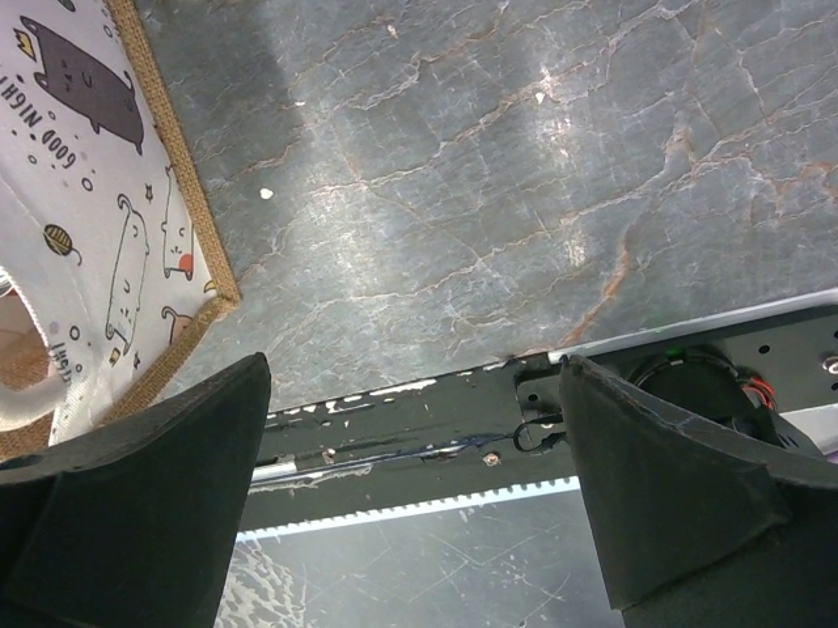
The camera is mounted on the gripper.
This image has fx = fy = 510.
Do I correct left or right to get aligned with the canvas bag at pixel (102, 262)? Tell me briefly.

left

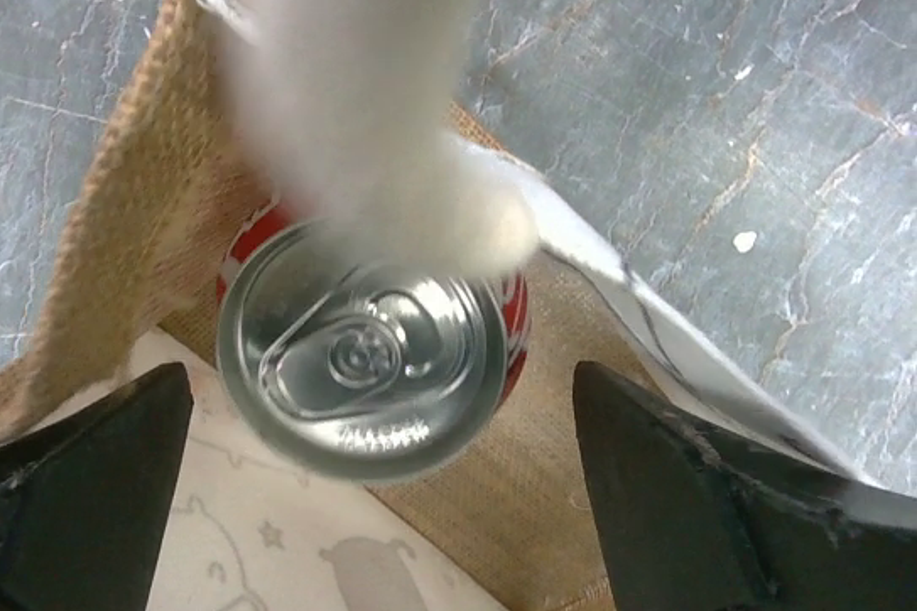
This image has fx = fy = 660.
Do I correct left or right to get aligned with the canvas bag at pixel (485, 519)? Tell me briefly.

right

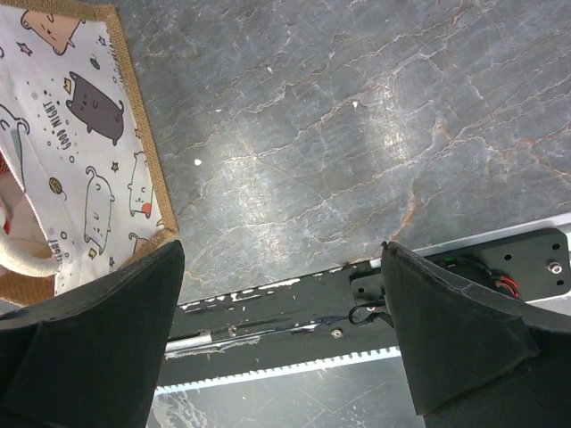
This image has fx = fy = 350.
Do I correct left or right to get aligned with the bag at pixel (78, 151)? Tell me briefly.

left

